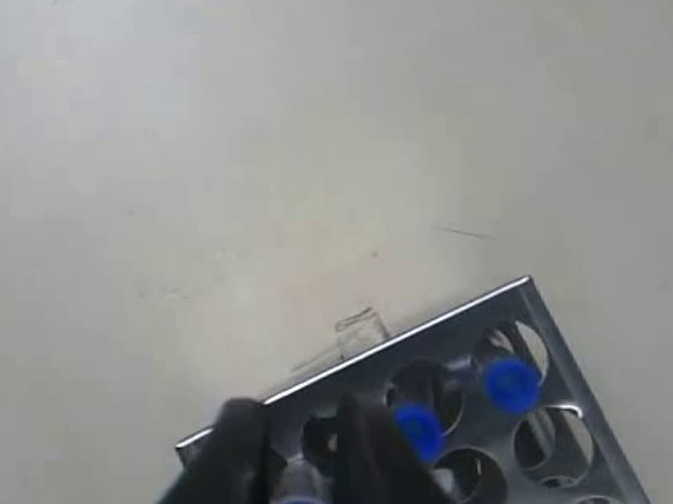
**Question:** Determine the physical width of the blue cap at column 508, row 378. Report lengths in mm.
**Answer:** 13 mm

